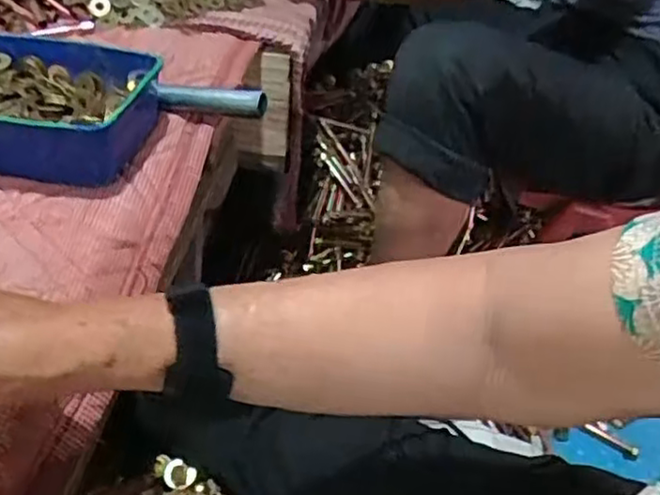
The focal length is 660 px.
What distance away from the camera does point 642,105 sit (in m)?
0.910

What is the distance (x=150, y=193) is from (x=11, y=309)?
240 millimetres

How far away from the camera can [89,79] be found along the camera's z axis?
0.614 metres

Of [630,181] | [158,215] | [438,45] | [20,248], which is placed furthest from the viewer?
[630,181]

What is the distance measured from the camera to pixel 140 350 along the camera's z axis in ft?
1.097

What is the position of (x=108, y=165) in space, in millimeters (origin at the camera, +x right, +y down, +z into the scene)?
(-188, -69, 551)

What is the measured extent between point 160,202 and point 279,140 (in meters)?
0.357

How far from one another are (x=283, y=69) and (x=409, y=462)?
20.04 inches

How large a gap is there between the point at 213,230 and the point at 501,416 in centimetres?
74.5

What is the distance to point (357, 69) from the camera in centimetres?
120.7

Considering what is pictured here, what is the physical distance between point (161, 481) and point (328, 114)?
0.760 m

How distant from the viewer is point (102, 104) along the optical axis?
59.0 cm

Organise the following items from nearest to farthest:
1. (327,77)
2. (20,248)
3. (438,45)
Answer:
(20,248), (438,45), (327,77)

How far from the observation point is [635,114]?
2.984 feet

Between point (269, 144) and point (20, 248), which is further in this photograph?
point (269, 144)

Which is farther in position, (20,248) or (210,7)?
(210,7)

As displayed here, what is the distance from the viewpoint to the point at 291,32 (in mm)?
856

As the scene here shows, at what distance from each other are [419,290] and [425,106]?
461 millimetres

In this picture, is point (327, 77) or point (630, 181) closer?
point (630, 181)

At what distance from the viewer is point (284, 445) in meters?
0.515

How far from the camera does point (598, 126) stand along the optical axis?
2.918ft

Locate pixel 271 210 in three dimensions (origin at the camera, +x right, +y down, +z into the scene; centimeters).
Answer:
(-9.5, -5.8, 106.5)

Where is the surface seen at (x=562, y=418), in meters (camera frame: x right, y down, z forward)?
(0.125, 0.093, 0.367)
